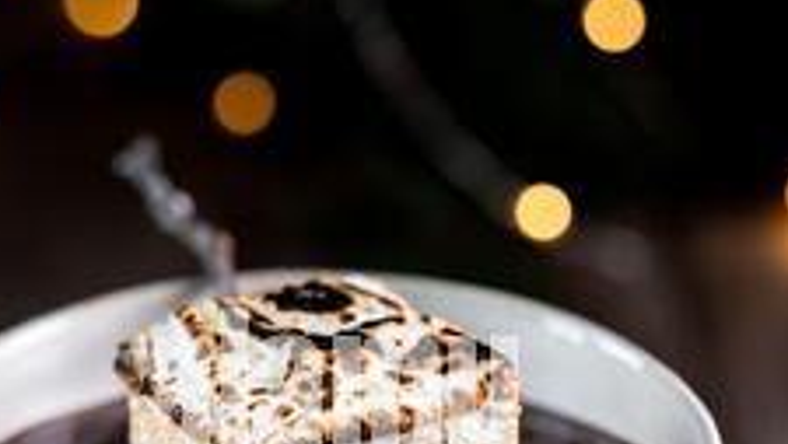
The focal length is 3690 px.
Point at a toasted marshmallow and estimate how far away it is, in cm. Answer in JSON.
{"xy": [313, 428], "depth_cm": 46.8}
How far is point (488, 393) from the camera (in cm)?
47.7
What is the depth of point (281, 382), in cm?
47.3
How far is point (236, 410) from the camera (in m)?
0.47
